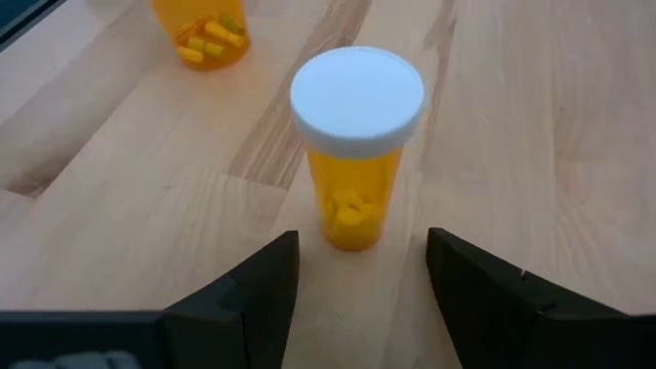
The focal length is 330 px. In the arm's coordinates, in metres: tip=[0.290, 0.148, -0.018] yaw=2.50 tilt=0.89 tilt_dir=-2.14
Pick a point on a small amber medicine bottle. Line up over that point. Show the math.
Small amber medicine bottle: at (357, 144)
Where the gripper would land: (361, 242)
Offset right in the image ≈ 0.000 m
Offset up in the image ≈ -0.002 m
Image right, in the arm's axes = (cos(yaw), sin(yaw)) = (cos(2.50), sin(2.50)) = (-0.801, 0.598)
Image up, in the arm's axes = (-sin(yaw), cos(yaw)) = (-0.598, -0.801)
Move = offset right * image right + offset up * image up = 0.000 * (-0.801, 0.598) + (-0.002) * (-0.598, -0.801) = (0.001, 0.002) m
New position = tip + move = (0.290, 0.148) + (0.001, 0.002) = (0.291, 0.150) m
Length of the move = sqrt(0.001^2 + 0.002^2) = 0.002 m
Lined up before moving (within 0.02 m)? 0.002 < 0.02, so yes
